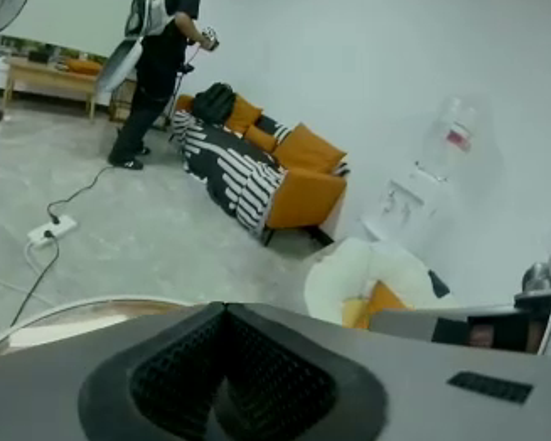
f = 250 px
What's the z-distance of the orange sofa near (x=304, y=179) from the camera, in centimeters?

Approximately 149.5 cm.

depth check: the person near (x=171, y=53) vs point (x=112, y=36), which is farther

Point (x=112, y=36).

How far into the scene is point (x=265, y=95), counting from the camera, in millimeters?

Approximately 2273 mm.

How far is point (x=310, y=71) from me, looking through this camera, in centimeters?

Approximately 195.2 cm.

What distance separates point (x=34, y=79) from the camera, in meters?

Approximately 1.275 m.

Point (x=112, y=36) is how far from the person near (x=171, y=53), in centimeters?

Approximately 151.8 cm.

